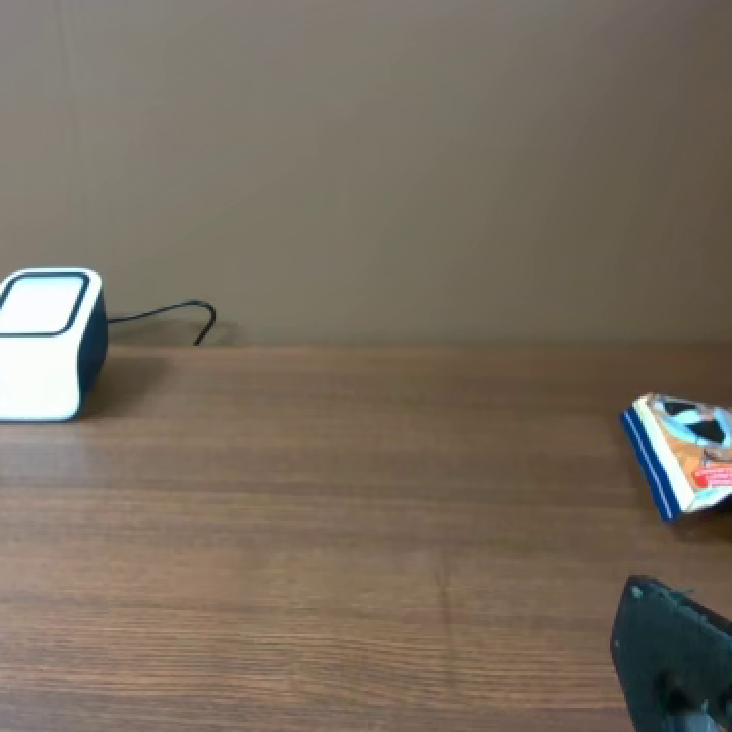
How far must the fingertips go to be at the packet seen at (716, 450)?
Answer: 404 mm
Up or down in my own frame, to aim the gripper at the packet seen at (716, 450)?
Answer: down
